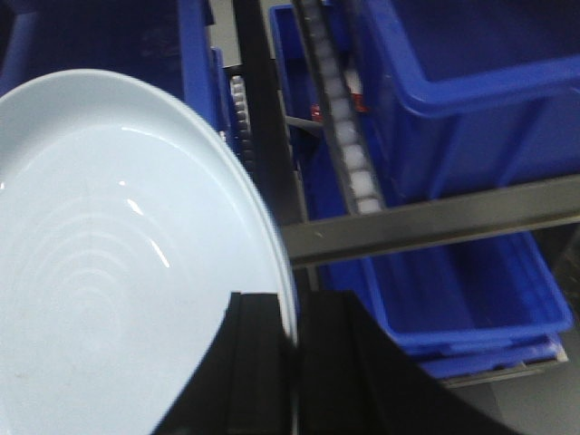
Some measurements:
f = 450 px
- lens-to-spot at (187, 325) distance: 6 in.
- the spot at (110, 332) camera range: 6 in.
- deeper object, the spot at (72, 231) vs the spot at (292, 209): The spot at (292, 209).
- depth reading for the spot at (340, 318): 4 in.
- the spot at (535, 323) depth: 31 in.
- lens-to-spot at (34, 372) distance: 6 in.
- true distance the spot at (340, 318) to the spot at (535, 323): 32 in.
